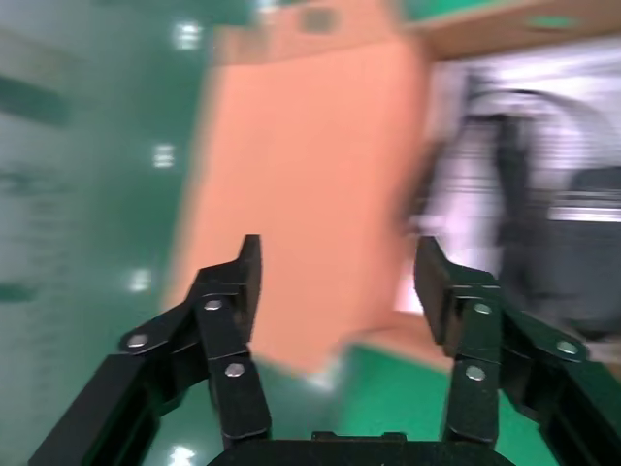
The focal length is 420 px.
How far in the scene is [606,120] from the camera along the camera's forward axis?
26.5 centimetres

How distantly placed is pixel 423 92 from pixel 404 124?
0.102ft

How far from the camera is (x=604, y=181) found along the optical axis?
25.4 cm

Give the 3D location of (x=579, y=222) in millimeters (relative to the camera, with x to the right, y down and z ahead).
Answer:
(168, -6, 259)

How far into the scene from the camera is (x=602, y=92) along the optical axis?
0.268 metres

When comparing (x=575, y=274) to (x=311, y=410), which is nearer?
(x=575, y=274)

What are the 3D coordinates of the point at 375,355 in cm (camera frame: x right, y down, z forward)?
(5.7, 10.7, 36.4)

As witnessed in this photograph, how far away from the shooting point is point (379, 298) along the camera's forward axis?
1.108 feet

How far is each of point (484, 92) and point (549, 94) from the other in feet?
0.149

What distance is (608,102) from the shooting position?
10.45 inches

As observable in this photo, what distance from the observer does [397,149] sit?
33.2 centimetres

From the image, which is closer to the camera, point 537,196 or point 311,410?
point 537,196

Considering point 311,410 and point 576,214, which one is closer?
point 576,214

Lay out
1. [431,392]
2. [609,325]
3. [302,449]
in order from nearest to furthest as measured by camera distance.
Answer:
1. [302,449]
2. [609,325]
3. [431,392]

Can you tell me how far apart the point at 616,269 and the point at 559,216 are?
0.145 ft

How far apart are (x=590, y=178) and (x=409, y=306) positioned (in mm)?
155

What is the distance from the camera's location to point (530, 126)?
29.0 cm

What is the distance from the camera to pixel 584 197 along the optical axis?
0.260 metres

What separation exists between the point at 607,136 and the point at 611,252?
0.249ft

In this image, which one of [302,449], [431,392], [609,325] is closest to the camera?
[302,449]

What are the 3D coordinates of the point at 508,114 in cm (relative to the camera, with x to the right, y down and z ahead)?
(14.3, -8.6, 30.2)

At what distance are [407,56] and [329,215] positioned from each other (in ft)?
0.464

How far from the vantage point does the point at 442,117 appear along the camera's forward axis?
13.02 inches
